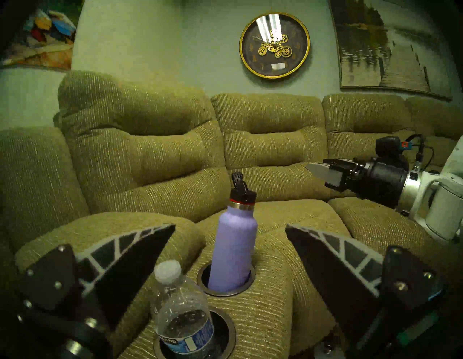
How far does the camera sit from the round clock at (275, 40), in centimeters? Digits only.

133.8

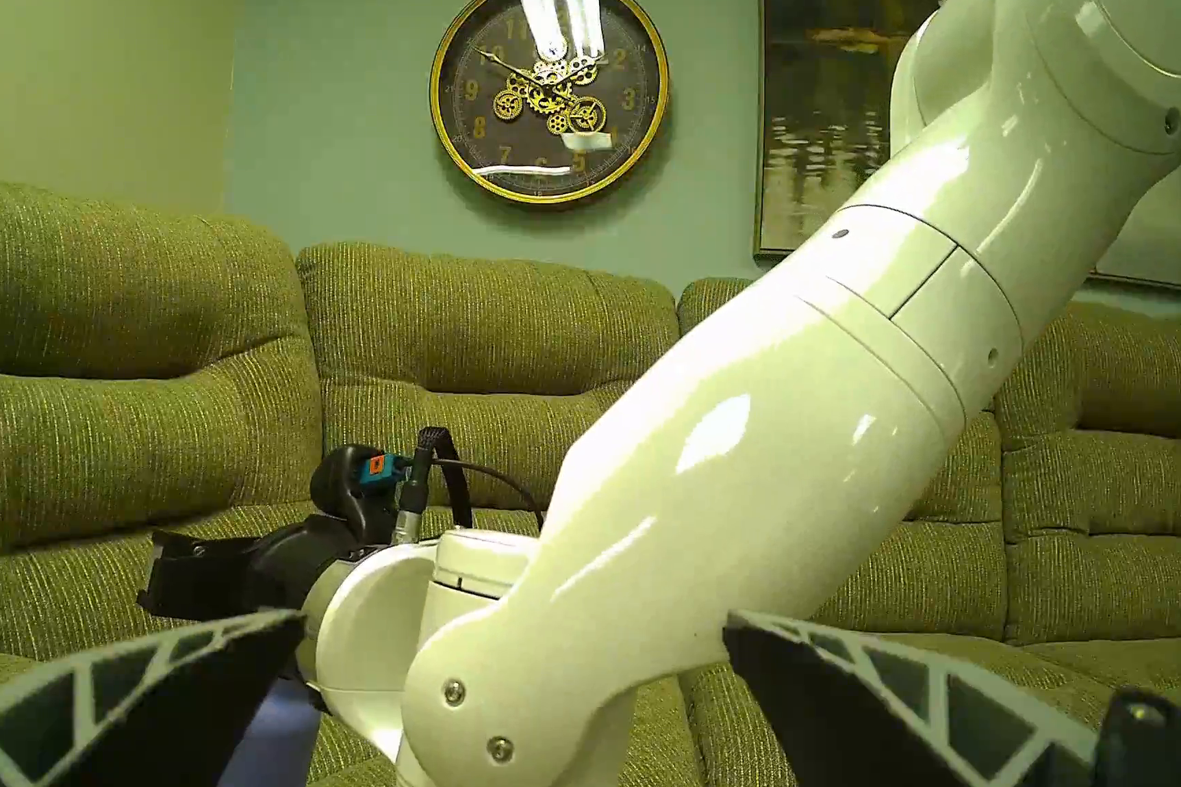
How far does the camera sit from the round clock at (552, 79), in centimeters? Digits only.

161.2

